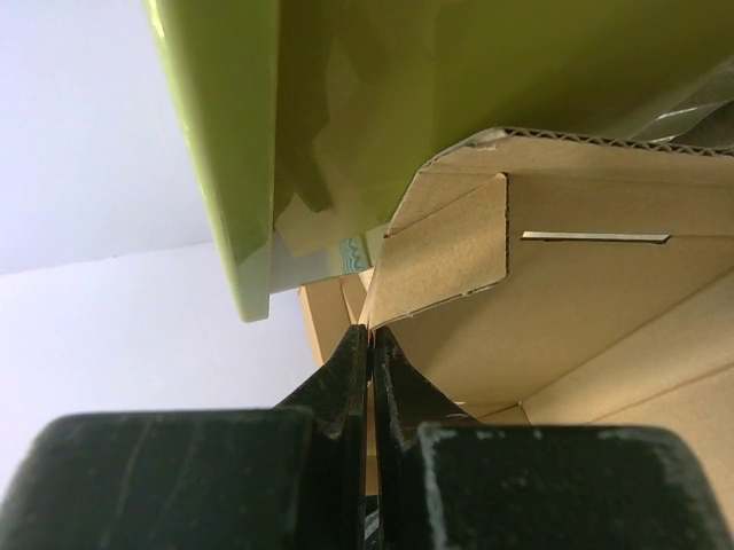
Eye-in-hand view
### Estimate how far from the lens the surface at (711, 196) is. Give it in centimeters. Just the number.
12.8

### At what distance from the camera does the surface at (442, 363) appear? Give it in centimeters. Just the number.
22.2

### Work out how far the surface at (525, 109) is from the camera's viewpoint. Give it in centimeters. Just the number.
10.2

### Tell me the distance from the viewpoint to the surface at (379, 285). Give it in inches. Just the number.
4.8

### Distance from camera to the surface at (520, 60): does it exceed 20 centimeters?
No

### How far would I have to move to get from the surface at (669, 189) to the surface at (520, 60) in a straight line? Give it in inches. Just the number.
2.6

